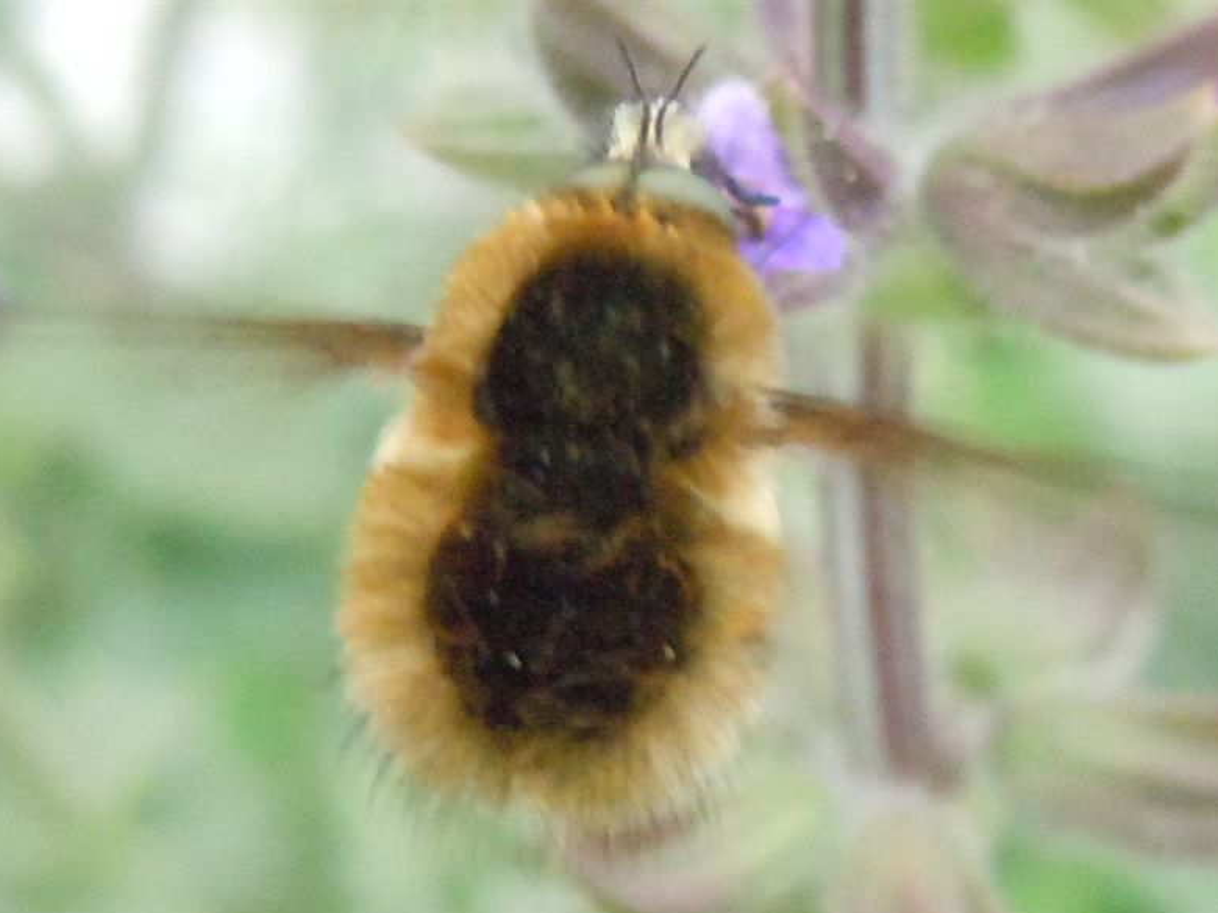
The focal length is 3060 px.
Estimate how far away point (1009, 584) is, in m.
0.073
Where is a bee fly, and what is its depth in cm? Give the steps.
Position in the image: (583, 492)
Edges: (519, 806), (697, 58)
Size in pixels = √((697 - 519)² + (806 - 58)²) = 769 px
True size ≈ 1.3 cm
Depth = focal length × true size / size in pixels = 3060 × 1.3 / 769 = 5.2 cm
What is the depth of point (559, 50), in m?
0.059
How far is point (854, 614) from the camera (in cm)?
6.5
